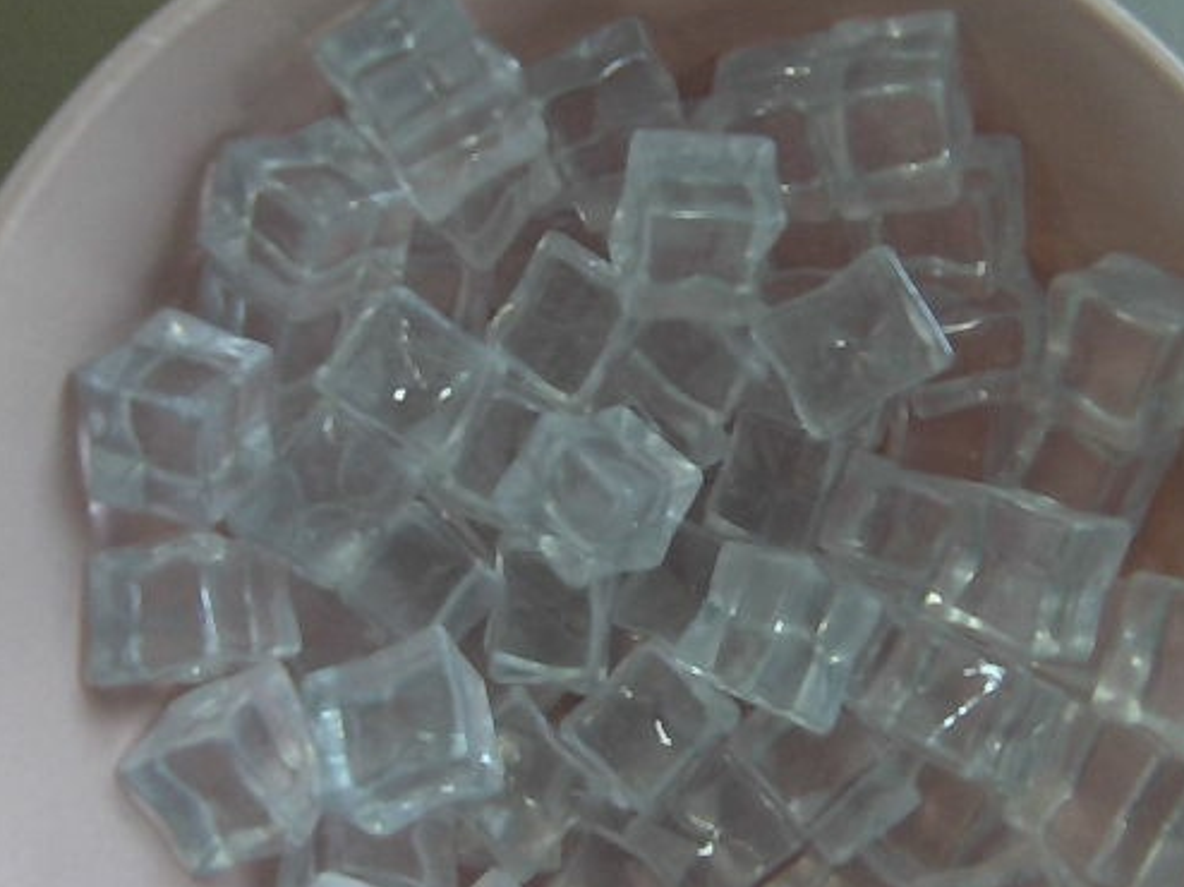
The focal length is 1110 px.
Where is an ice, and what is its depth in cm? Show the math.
Position in the image: (224, 768)
Endpoints: (188, 690), (259, 856)
Size in the image = sqrt((259 - 188)**2 + (856 - 690)**2) = 181 px
Physical size ~ 2.8 cm
Depth = focal length * physical size / size in the image = 1110 * 2.8 / 181 = 17.2 cm
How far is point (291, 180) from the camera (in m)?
0.16
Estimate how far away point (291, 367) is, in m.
0.17
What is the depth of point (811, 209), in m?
0.18
